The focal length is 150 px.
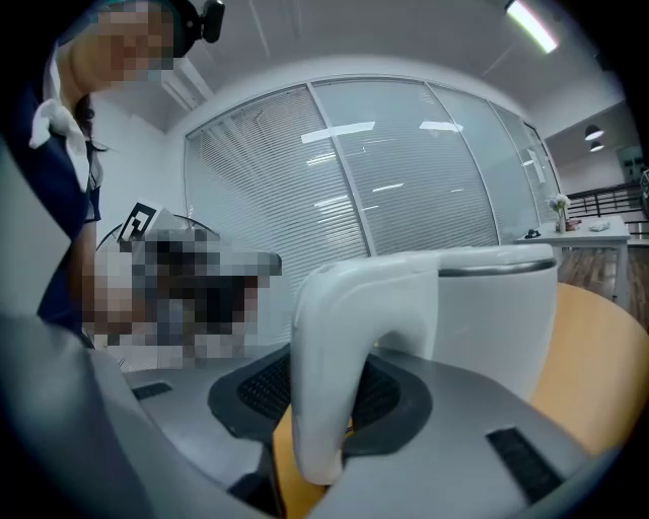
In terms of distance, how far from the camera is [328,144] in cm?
76.2

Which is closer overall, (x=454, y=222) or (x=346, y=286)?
(x=346, y=286)

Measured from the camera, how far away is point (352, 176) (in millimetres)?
775

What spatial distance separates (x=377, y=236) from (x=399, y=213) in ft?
0.619

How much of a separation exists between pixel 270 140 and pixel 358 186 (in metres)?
0.612

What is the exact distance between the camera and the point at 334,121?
74.8 centimetres

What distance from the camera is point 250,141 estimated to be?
76.0cm

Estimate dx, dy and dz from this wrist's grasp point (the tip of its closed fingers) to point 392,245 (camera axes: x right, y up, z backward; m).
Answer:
(0.389, 0.146, -0.694)

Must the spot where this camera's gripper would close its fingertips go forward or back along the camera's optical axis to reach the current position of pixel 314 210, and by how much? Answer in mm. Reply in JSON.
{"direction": "forward", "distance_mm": 685}

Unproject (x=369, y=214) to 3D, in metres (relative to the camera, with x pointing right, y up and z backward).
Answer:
(0.248, 0.262, -0.790)

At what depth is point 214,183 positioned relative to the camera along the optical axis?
0.779m

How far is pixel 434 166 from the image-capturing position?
29.98 inches

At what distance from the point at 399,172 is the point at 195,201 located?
128.8 cm

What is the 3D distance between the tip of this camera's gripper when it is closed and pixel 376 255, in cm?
76.3

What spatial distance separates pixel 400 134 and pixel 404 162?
8.70 inches

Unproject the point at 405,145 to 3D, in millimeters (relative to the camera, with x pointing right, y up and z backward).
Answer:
(510, 737, -755)

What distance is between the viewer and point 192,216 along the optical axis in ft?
2.595

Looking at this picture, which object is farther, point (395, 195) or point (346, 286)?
point (395, 195)

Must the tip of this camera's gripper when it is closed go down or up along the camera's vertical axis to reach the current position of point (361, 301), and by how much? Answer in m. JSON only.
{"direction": "up", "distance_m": 0.033}

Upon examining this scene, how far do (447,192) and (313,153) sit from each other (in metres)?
0.869

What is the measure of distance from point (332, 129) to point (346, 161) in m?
0.250

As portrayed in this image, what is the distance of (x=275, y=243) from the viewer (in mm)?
804

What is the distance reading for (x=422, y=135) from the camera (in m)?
0.746

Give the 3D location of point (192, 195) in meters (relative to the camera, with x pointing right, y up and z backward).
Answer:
(-0.877, 0.450, -0.783)
